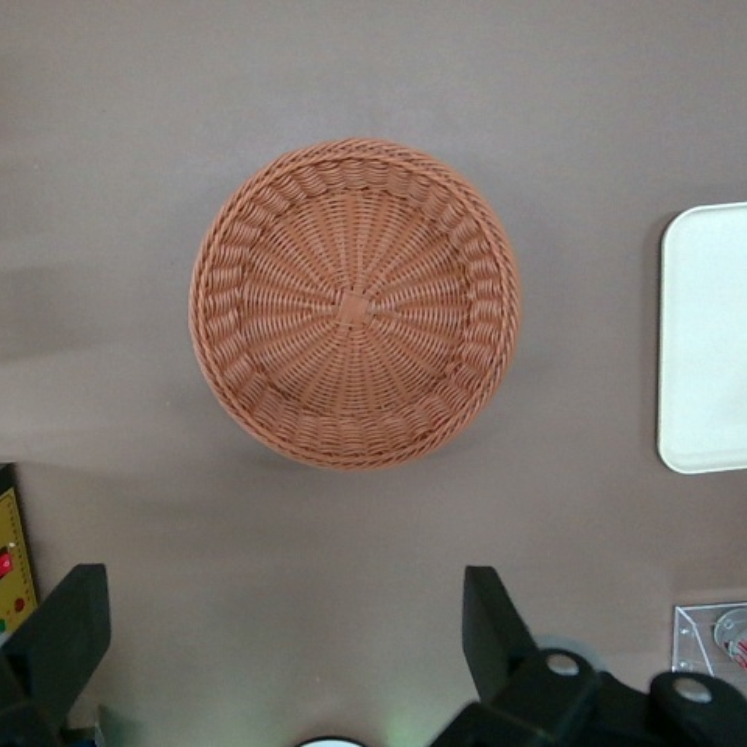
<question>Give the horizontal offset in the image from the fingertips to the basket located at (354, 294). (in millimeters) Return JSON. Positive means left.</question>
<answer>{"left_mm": -32}</answer>
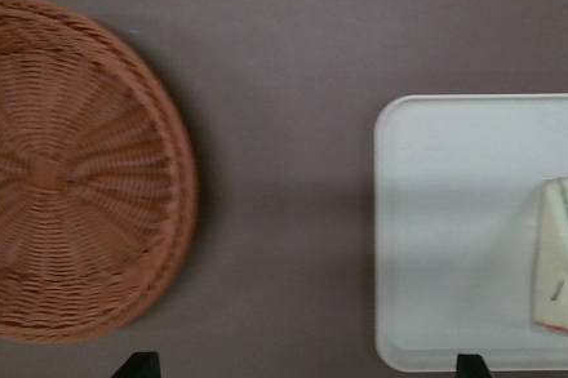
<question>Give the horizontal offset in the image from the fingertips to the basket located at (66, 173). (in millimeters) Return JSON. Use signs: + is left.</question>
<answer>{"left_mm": 243}</answer>
